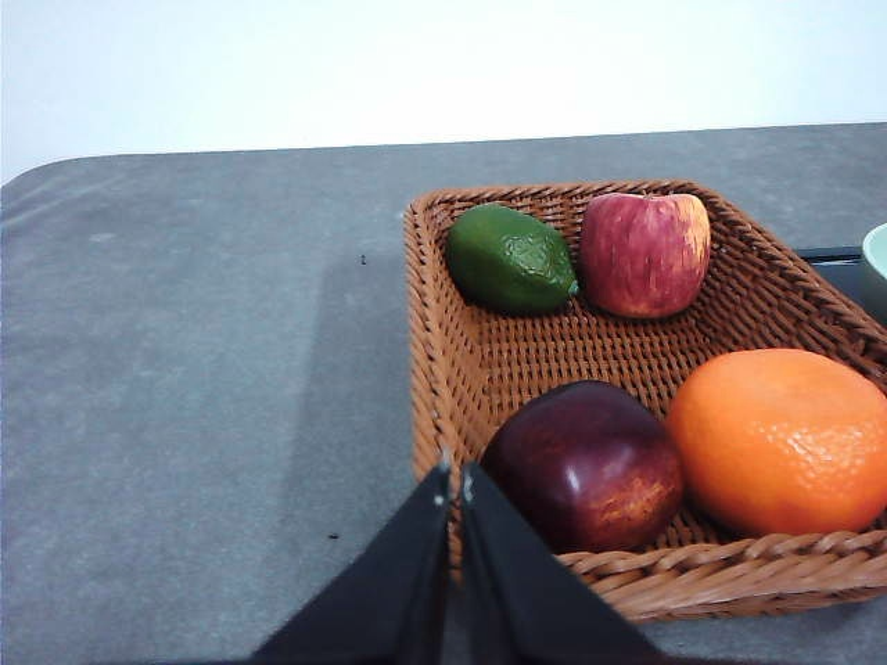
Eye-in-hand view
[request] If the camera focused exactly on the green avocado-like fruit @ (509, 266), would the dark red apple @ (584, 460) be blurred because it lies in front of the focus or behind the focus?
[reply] In front of the focus.
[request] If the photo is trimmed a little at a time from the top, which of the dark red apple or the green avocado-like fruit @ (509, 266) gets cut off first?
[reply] The green avocado-like fruit.
